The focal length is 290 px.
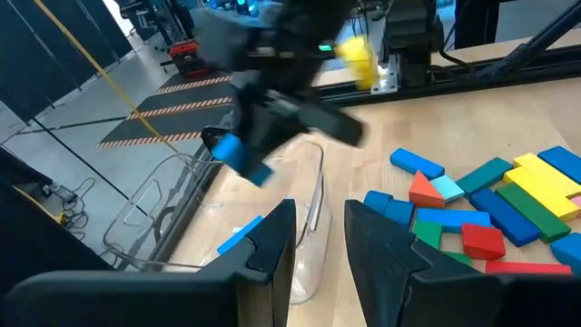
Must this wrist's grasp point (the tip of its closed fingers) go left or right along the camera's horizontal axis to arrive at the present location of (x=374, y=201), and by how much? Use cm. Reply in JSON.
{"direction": "right", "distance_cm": 9.3}

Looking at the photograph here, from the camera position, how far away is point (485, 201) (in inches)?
13.22

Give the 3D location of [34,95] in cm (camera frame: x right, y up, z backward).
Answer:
(-360.6, 98.8, -405.2)

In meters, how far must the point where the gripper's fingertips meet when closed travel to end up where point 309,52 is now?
0.173

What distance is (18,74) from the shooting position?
3.879 meters

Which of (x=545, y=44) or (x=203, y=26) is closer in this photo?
(x=203, y=26)

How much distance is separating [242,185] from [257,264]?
0.454m

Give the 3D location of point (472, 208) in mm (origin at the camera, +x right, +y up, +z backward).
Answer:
(213, -50, -347)

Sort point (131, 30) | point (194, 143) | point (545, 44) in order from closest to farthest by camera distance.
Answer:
point (545, 44), point (194, 143), point (131, 30)

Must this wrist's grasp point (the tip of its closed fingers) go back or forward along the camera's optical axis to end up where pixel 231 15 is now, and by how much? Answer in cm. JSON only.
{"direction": "forward", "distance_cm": 8.8}

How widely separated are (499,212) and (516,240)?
3.4cm

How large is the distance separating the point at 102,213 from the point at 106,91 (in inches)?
125.70

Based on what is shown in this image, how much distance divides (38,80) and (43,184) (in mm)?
2367

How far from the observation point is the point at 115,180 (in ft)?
8.005

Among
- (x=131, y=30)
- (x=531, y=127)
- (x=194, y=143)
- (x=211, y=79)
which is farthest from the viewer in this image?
(x=131, y=30)

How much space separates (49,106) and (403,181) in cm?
542.2

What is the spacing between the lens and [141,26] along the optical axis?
15.791 ft

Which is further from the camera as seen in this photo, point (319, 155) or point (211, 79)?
point (211, 79)

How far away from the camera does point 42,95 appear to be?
4.131 meters

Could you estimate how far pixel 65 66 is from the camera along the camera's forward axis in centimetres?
438.8

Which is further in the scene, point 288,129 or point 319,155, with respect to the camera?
point 319,155

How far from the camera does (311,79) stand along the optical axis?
25.4cm

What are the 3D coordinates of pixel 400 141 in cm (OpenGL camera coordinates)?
(17.4, 4.1, -47.4)

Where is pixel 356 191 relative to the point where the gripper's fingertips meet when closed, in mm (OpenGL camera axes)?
(81, -16, -313)

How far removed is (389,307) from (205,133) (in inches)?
24.19

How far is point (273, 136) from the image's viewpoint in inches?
10.36

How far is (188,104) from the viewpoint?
315.7cm
